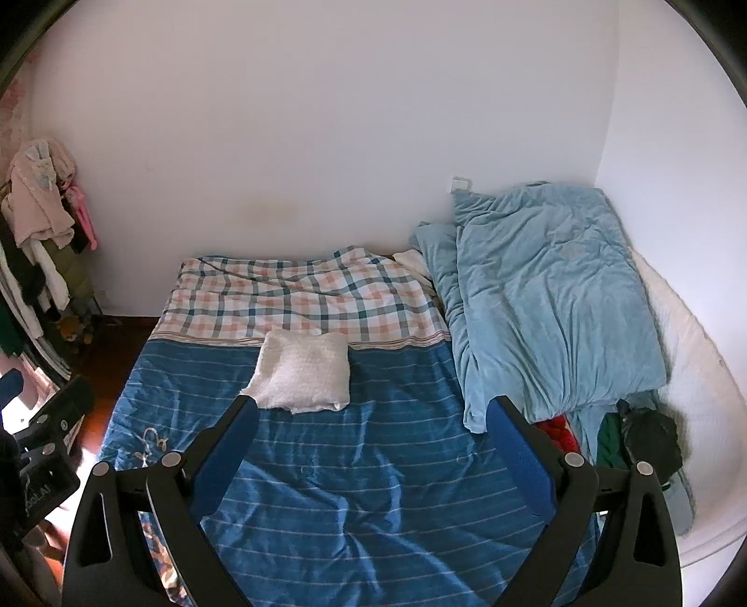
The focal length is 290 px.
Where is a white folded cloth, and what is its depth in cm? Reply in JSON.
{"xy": [304, 376], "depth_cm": 72.8}
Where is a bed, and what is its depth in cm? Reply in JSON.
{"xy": [354, 467], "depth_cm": 62.7}
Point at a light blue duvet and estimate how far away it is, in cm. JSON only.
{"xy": [546, 299], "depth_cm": 79.0}
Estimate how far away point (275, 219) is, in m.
1.131
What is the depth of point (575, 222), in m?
0.879
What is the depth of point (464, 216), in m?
1.072
